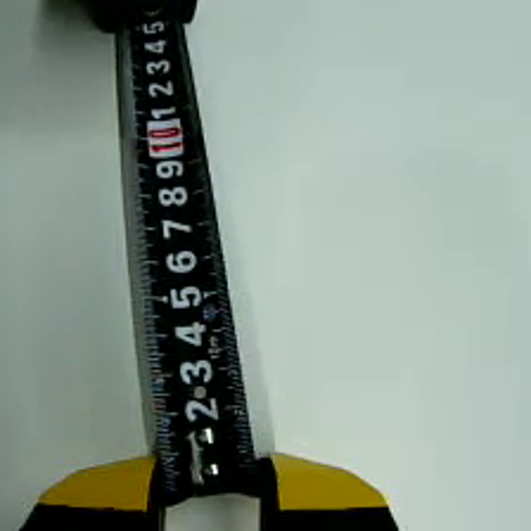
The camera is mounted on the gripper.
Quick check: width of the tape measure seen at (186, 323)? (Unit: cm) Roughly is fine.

2

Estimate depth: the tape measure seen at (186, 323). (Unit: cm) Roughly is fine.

12

